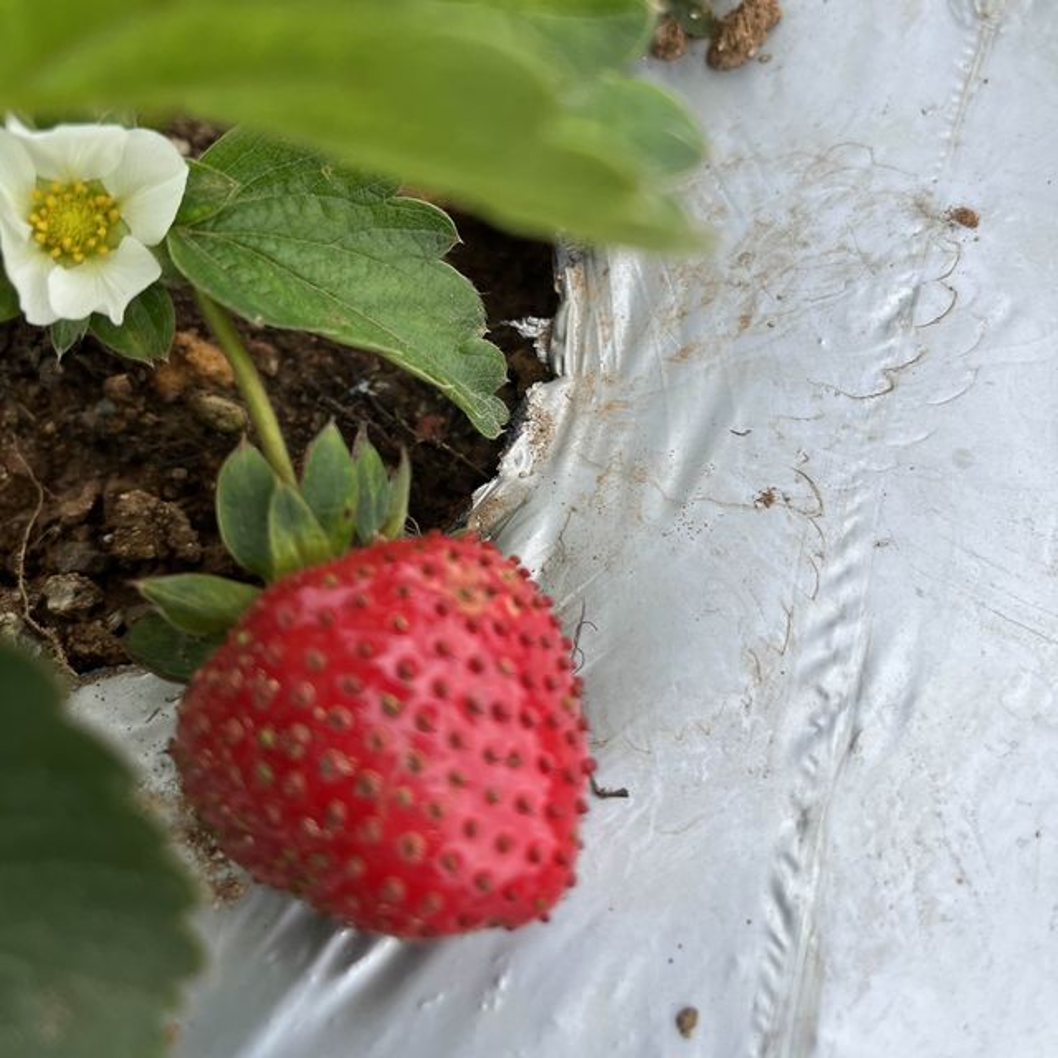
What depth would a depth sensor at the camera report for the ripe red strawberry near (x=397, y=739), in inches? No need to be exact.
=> 6 in
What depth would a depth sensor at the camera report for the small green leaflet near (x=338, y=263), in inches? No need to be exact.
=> 7 in
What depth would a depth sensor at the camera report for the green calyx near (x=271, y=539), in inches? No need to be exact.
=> 6 in
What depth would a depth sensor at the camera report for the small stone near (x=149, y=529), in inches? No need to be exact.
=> 8 in
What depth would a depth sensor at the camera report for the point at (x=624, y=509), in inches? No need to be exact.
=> 8 in
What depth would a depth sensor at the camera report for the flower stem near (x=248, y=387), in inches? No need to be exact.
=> 7 in
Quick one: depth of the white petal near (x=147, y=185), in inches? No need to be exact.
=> 7 in
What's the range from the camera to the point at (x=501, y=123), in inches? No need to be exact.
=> 4 in
